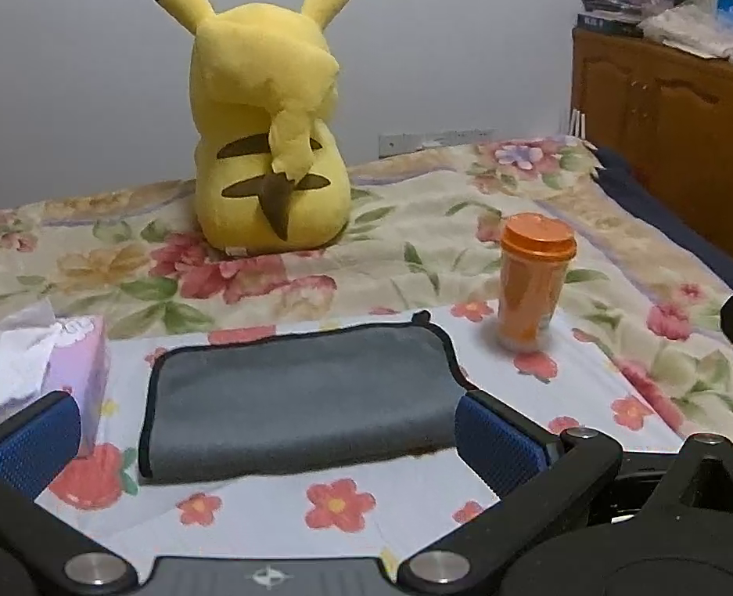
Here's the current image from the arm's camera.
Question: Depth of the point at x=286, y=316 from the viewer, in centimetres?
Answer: 70.9 centimetres.

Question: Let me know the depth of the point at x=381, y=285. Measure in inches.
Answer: 30.7 inches.

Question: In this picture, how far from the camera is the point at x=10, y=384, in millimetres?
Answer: 433 millimetres.

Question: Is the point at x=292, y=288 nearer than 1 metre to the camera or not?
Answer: Yes.

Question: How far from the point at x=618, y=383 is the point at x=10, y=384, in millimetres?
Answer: 591 millimetres.

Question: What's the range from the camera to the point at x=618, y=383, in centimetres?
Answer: 57.4 centimetres.

